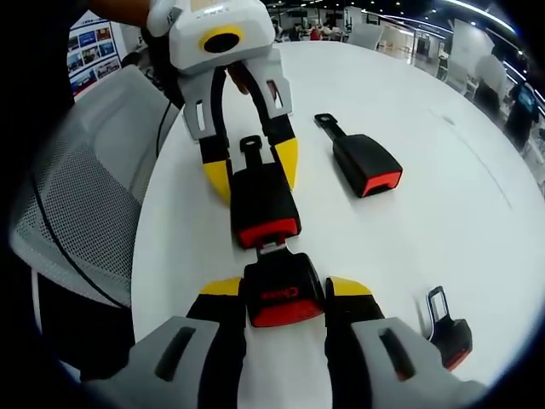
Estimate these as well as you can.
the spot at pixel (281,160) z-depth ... 16 centimetres
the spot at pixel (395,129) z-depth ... 23 centimetres
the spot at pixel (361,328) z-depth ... 5 centimetres
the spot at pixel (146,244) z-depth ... 16 centimetres
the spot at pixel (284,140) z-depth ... 16 centimetres
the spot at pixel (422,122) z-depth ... 25 centimetres
